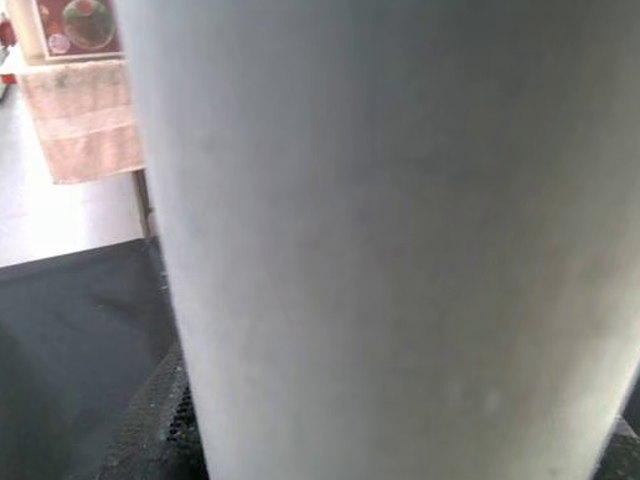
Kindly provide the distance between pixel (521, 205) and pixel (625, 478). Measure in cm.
Around 4.3 centimeters.
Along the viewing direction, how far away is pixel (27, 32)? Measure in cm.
It's about 83.2 centimeters away.
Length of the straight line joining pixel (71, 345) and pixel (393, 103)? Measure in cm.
27.3 centimeters or so.
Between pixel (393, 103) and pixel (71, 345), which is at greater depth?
Pixel (71, 345) is farther.
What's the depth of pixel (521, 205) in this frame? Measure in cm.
4.2 centimeters from the camera.
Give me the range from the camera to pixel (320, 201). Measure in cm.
Looks like 4.3 centimeters.
